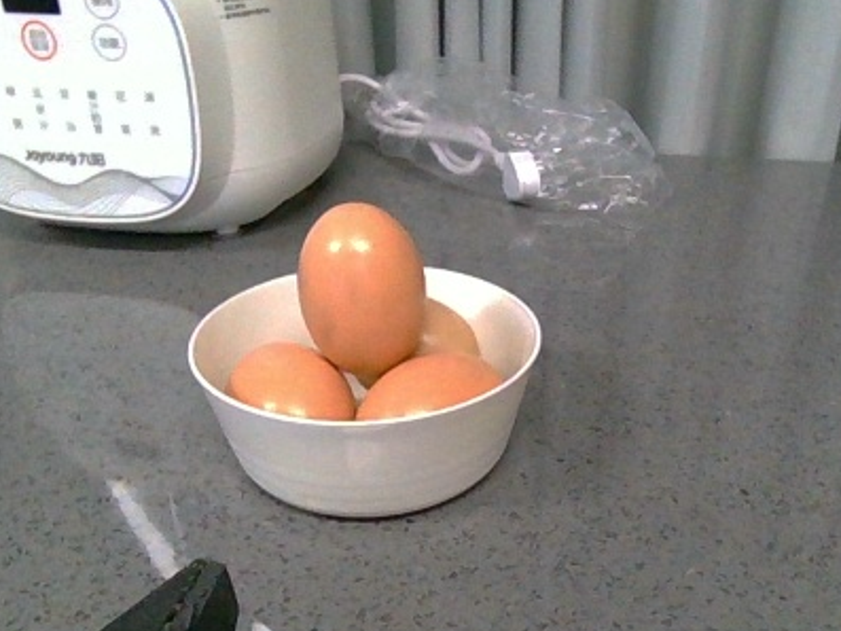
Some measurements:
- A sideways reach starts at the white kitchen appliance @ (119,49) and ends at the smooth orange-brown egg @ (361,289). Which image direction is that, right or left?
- Right
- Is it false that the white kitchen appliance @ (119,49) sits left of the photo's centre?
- No
